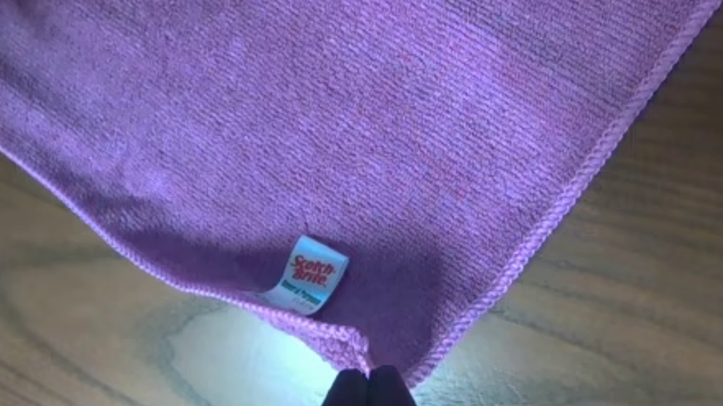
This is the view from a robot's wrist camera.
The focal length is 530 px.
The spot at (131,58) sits 0.20 m from the camera.
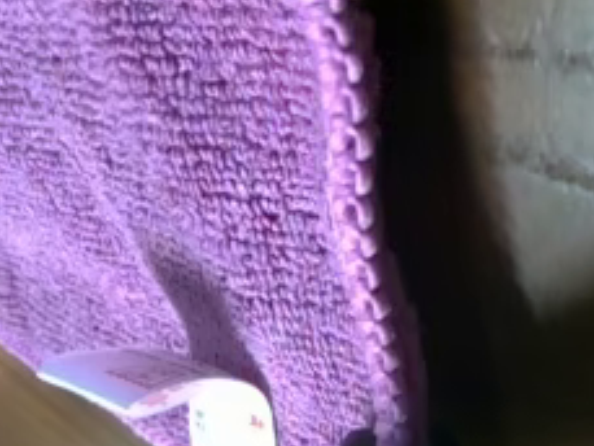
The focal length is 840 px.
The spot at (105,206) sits 0.12 m from the camera.
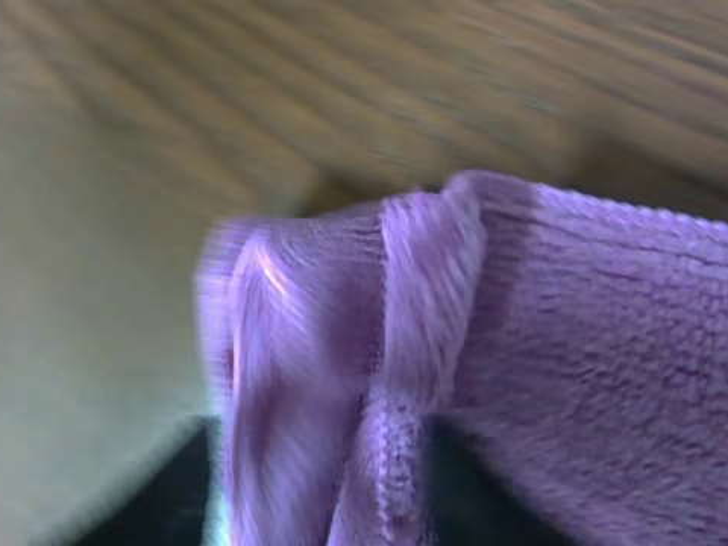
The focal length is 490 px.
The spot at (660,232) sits 0.12 m from the camera.
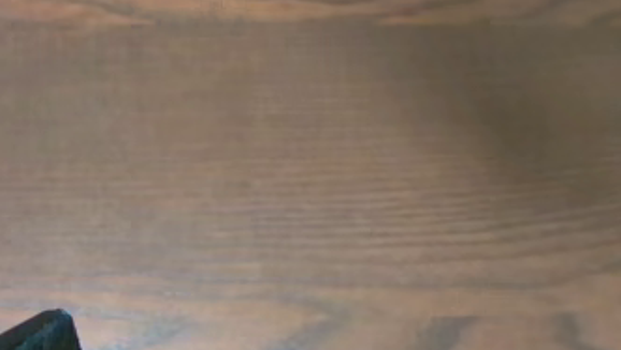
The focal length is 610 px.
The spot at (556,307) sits 0.34 m from the camera.
